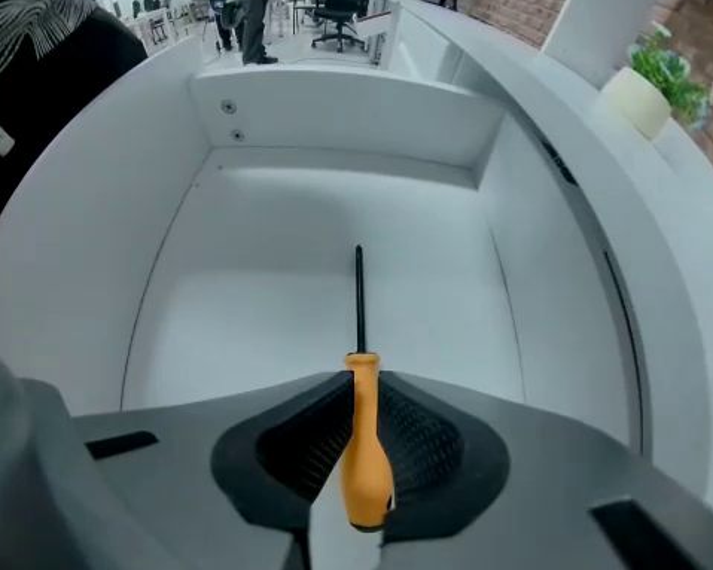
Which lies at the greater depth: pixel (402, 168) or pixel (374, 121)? Pixel (402, 168)
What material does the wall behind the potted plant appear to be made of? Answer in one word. Brick
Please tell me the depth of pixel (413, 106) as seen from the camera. Approximately 0.154 m
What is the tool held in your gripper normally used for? Turning screws
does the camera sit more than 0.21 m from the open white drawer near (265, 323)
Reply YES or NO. NO
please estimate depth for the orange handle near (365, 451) Approximately 0.113 m
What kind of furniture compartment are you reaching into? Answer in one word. Drawer
